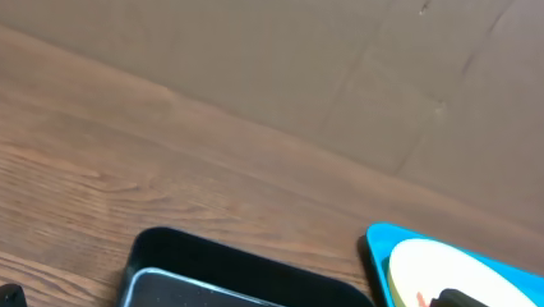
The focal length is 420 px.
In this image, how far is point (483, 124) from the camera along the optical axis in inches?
25.88

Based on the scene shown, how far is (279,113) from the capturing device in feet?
2.08

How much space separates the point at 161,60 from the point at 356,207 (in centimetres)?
33.9

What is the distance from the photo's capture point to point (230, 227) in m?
0.39

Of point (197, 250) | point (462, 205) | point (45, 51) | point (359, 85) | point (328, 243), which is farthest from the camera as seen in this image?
point (462, 205)

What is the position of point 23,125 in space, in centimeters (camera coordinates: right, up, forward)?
(-24.3, 2.7, 38.3)

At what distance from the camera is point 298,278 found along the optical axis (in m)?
0.32

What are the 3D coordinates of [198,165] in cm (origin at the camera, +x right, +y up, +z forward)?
(-8.3, -1.4, 46.1)

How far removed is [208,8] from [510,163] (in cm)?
52.2

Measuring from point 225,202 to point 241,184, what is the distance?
0.05 meters

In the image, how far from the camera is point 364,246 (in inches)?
18.36

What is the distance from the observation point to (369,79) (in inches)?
24.34

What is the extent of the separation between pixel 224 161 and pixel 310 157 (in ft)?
0.53

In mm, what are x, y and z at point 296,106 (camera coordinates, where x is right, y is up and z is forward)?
(35, 70, 632)

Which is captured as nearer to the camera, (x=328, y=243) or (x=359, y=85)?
(x=328, y=243)

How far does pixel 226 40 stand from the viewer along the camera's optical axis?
0.58 m

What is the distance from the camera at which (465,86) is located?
2.062 feet

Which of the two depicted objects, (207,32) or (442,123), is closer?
(207,32)

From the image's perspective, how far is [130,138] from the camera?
0.45 metres

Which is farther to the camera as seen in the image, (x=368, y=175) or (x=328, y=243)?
(x=368, y=175)

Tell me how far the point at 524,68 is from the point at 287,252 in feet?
1.50

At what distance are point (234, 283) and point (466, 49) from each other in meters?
0.48

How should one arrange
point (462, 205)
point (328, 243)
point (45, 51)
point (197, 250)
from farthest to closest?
point (462, 205)
point (45, 51)
point (328, 243)
point (197, 250)
